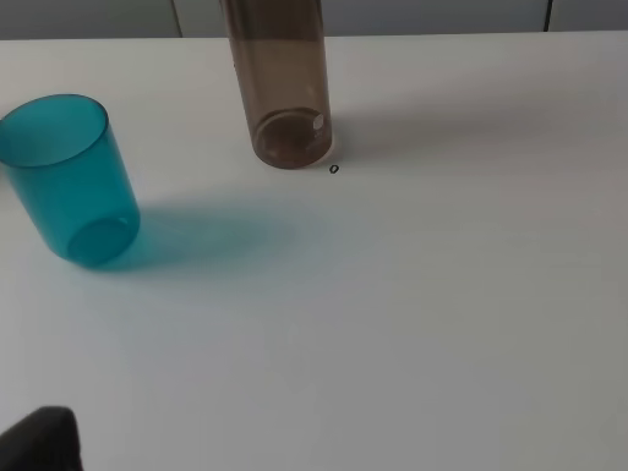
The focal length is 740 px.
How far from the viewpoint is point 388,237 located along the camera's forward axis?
0.416 m

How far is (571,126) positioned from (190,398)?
285 millimetres

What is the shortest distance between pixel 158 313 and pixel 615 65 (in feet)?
1.125

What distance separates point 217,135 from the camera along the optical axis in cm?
48.8

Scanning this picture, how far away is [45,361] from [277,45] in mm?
199

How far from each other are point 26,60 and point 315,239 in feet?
0.938

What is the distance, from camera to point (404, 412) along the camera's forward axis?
0.342 metres

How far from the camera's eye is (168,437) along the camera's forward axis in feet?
1.135

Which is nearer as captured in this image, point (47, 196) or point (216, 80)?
point (47, 196)

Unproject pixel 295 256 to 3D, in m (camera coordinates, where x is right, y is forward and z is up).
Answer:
(-0.010, 0.413, -0.012)

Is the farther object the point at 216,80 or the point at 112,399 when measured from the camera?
the point at 216,80

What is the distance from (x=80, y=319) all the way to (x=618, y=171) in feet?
1.031

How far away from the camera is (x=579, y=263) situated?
392mm

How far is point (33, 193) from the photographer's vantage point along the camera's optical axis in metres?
0.370

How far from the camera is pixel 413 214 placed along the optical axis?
426 millimetres

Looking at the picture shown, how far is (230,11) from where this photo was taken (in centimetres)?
38.1

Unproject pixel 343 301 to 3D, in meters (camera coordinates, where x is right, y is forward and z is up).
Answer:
(0.015, 0.389, -0.035)

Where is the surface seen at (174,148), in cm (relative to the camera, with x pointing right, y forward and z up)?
(-8.9, 48.2, 5.6)

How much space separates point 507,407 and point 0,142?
10.60 inches

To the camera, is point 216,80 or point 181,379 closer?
point 181,379

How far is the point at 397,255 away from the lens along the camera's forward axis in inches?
16.02
